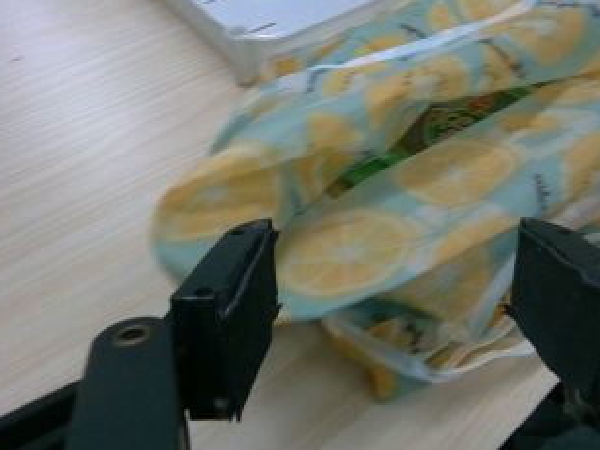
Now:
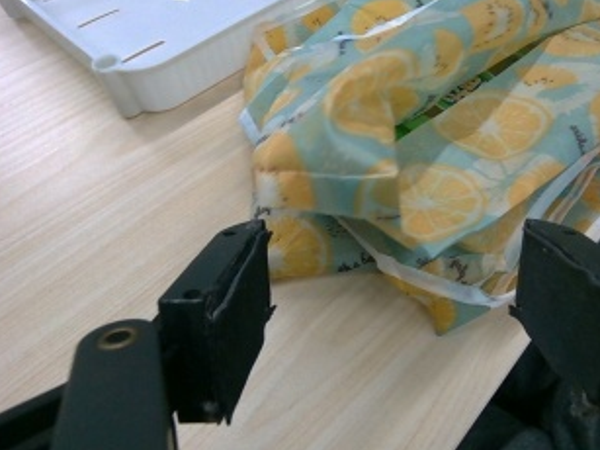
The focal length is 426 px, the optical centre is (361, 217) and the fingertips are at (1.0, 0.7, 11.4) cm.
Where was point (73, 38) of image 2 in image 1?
[204, 10]
